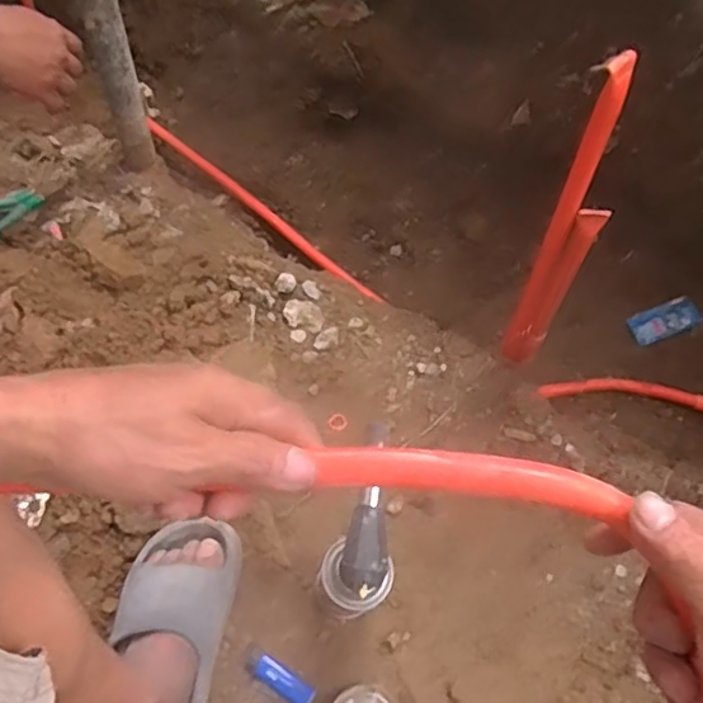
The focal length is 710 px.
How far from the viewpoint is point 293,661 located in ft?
2.513

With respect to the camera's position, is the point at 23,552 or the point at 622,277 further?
the point at 622,277

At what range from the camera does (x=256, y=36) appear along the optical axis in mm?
1458

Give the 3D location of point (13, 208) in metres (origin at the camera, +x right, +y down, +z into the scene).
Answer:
(-0.481, -0.203, 1.002)

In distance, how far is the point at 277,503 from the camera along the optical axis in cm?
84.2

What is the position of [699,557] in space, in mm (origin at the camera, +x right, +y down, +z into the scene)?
(152, 90, 311)

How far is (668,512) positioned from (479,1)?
46.60 inches

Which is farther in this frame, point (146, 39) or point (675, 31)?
point (146, 39)

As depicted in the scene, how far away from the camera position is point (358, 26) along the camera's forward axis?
1355mm

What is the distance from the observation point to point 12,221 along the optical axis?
0.988m

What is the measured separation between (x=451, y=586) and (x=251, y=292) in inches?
17.54

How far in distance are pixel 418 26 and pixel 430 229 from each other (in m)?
0.389

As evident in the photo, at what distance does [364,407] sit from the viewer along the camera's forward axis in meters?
0.907

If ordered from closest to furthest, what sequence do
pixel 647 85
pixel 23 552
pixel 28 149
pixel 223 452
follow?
pixel 223 452 < pixel 23 552 < pixel 28 149 < pixel 647 85

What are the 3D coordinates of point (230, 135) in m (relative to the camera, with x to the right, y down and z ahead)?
(-0.251, -0.449, 1.465)

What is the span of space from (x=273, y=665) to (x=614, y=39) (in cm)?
114.4

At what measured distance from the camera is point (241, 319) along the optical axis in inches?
36.56

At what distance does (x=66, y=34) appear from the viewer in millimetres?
833

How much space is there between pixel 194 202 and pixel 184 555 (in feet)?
1.787

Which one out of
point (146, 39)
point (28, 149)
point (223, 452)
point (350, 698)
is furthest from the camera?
point (146, 39)

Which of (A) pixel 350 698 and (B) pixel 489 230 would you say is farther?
(B) pixel 489 230

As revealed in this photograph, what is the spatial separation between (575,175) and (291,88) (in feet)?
2.991

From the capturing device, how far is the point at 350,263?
1.324m
